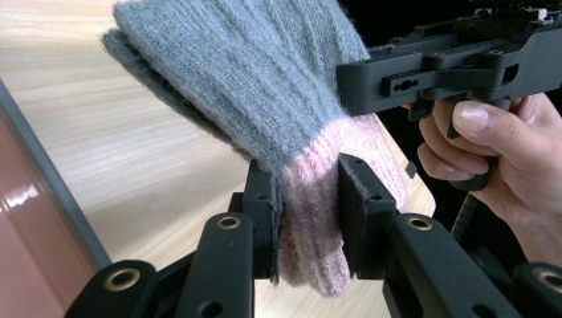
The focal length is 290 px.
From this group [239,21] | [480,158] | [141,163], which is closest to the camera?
[239,21]

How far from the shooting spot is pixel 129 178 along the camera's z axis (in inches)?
8.78

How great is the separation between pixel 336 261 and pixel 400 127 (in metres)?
0.543

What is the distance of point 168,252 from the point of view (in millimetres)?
216

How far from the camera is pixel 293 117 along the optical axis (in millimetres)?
92

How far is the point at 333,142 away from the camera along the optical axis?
9.8 centimetres

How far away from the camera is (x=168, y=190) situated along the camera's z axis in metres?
0.238

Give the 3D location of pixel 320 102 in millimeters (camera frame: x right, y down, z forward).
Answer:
(14, -20, 101)

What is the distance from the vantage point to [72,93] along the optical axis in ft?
0.740

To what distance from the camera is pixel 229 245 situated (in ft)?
0.199

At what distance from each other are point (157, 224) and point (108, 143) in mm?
75

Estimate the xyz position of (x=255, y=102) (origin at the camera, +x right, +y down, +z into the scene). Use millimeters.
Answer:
(-8, -17, 85)

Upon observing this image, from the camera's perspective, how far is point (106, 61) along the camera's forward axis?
0.844ft

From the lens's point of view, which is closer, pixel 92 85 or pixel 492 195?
pixel 492 195

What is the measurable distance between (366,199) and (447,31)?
0.163 m

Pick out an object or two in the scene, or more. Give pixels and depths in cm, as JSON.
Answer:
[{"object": "pink cuff", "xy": [313, 186], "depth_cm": 9.0}]

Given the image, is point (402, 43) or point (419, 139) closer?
point (402, 43)

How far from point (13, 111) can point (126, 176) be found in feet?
0.271
